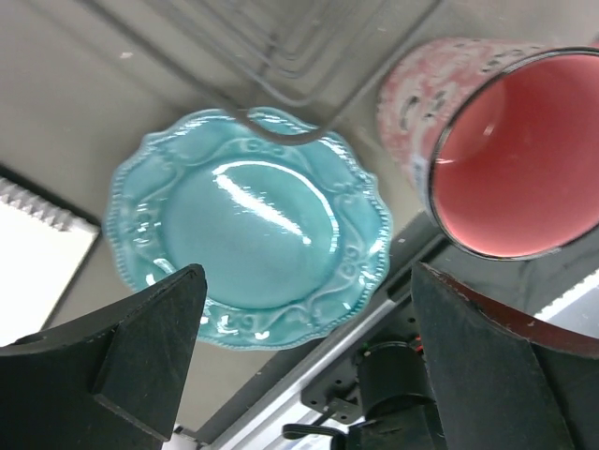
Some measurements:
Query: Describe the spiral notebook's position with the gripper's fingertips as the reference point: three values x, y, z in cm, camera axes x right, y down, z forward.
Result: -19.7, -0.7, 12.6
Query: Position of the pink mug w.r.t. the fingertips, camera axes x right, y down, z forward, in cm.
Result: 11.3, -8.2, 7.3
